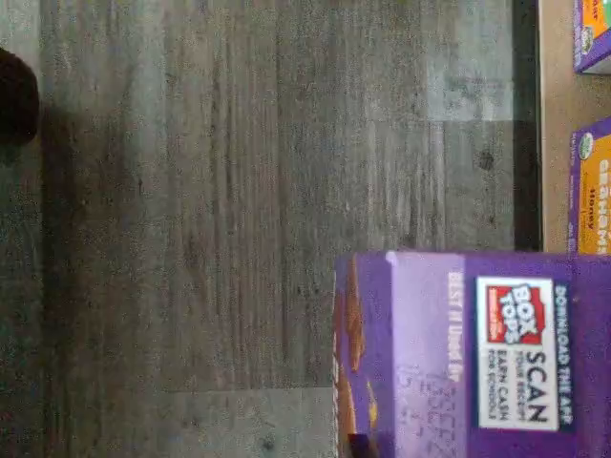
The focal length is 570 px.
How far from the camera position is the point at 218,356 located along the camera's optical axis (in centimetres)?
52.9

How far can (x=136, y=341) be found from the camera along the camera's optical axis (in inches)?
20.66

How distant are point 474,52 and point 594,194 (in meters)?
0.193

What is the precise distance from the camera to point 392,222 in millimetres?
543

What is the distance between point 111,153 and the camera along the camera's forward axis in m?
0.527

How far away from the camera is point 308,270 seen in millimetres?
537

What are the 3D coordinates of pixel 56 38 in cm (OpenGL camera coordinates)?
(-23.3, 18.2, -52.6)

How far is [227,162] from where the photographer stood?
0.533 metres

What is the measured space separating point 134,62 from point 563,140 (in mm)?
384

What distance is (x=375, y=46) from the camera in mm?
546

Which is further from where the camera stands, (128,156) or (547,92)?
(128,156)

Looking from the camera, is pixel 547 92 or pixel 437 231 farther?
pixel 437 231

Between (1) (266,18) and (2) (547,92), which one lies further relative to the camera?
(1) (266,18)

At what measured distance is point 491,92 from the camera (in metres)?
0.553

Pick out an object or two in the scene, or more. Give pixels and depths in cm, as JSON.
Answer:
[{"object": "grey floor", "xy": [239, 191], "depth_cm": 53.4}]

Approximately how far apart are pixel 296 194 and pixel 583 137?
24.6cm

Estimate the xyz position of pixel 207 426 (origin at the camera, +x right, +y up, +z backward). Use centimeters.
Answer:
(-9.7, -17.1, -52.7)

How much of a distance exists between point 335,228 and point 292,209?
44 millimetres
